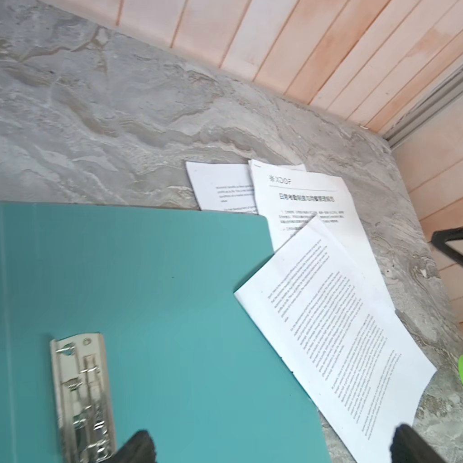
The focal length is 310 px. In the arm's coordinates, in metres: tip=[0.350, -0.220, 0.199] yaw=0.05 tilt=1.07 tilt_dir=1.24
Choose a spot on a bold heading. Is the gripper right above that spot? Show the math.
Bold heading: at (307, 201)
Spot straight below the gripper: (131, 445)
Gap right in the picture ≈ 0.191 m
Gap up in the picture ≈ 0.298 m
Picture right, in the arm's axes = (cos(yaw), sin(yaw)) = (cos(0.05), sin(0.05)) = (0.999, 0.050)
Picture up, in the arm's axes = (-sin(yaw), cos(yaw)) = (-0.050, 0.999)
Move = gap right * picture right + gap up * picture up = 0.191 * (0.999, 0.050) + 0.298 * (-0.050, 0.999) = (0.176, 0.307) m
Goal = tip + move = (0.350, -0.220) + (0.176, 0.307) = (0.526, 0.087) m
Length of the move = sqrt(0.176^2 + 0.307^2) = 0.354 m
Lined up (within 0.02 m)? 0.354 >= 0.02, so no
